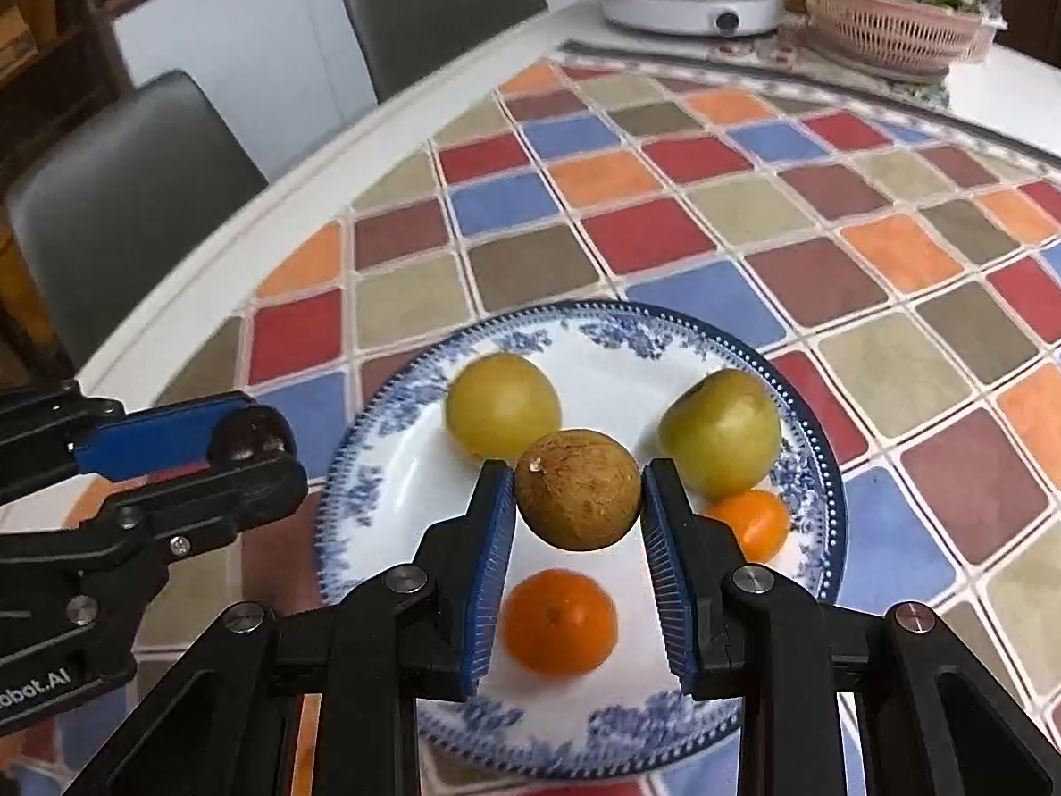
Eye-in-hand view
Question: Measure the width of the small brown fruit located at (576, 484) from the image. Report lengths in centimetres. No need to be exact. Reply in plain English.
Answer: From the image, the width of the small brown fruit located at (576, 484) is estimated at 3 centimetres.

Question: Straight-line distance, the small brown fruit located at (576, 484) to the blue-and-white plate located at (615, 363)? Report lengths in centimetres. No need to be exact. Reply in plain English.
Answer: Straight-line distance, the small brown fruit located at (576, 484) to the blue-and-white plate located at (615, 363): 16 centimetres.

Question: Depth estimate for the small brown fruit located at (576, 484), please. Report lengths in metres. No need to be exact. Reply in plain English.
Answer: The z-distance from the camera to the small brown fruit located at (576, 484) is 0.11 metres.

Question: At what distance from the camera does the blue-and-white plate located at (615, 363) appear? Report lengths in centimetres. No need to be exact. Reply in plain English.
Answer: In this image, the depth of the blue-and-white plate located at (615, 363) is roughly 26 centimetres.

